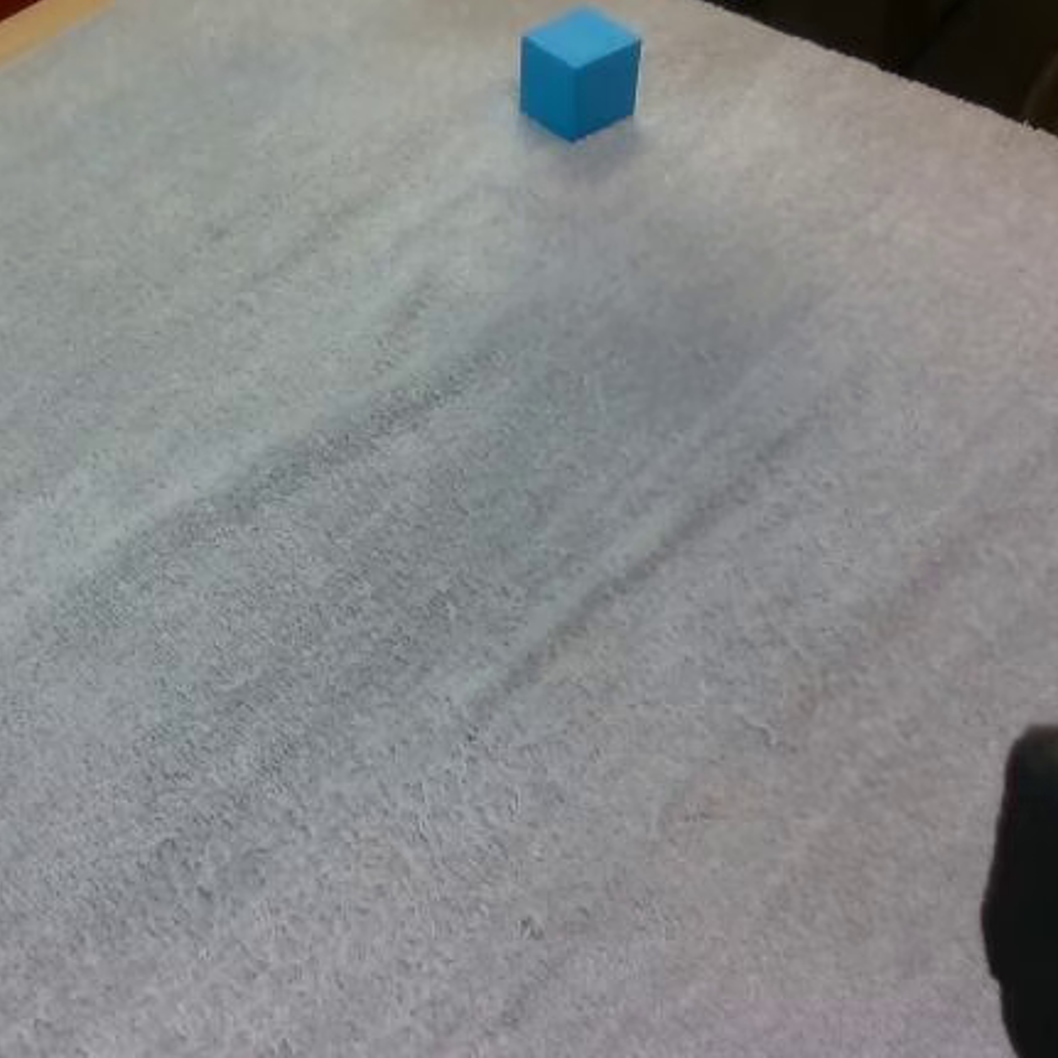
Input: For a 3 cm opening, is the blue cube at pixel column 583, row 57 narrow enough? Reply YES or NO.
Output: NO.
